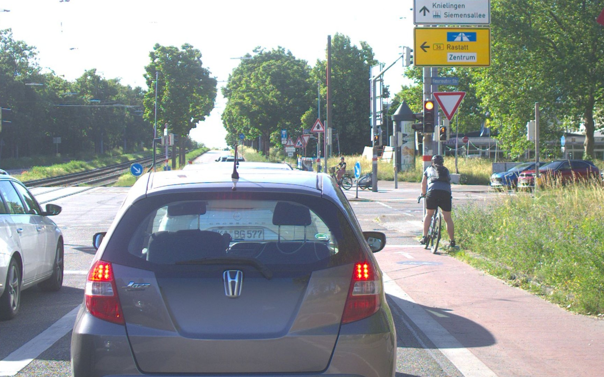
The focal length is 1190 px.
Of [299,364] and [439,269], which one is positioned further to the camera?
[439,269]

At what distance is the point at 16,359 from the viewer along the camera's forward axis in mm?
9362

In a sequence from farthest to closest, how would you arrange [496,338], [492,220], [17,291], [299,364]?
[492,220]
[17,291]
[496,338]
[299,364]

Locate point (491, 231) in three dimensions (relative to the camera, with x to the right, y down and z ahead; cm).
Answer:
(306, 69, 1928)

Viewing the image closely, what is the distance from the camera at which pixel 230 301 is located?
226 inches

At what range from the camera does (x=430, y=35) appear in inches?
1178

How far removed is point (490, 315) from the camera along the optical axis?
12.6m

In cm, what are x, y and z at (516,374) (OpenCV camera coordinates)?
(161, 139, 899)

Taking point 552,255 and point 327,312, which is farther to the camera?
point 552,255

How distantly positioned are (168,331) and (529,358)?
15.8ft

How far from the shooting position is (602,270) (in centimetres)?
1323

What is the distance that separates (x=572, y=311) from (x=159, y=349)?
822 centimetres

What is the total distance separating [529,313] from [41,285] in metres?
5.27

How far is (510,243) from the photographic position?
716 inches

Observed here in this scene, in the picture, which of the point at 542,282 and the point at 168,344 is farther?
the point at 542,282

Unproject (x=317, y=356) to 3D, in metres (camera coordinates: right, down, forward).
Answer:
(0.07, 0.80, 5.75)

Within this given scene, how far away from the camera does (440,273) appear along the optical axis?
17.2 m

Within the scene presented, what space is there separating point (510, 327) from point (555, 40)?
67741mm

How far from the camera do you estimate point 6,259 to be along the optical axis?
36.7 feet

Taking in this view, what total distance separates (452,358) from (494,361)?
0.35 m

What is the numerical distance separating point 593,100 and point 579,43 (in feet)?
13.9

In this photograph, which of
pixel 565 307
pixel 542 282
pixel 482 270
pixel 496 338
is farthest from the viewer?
pixel 482 270

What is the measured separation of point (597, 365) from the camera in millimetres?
9494
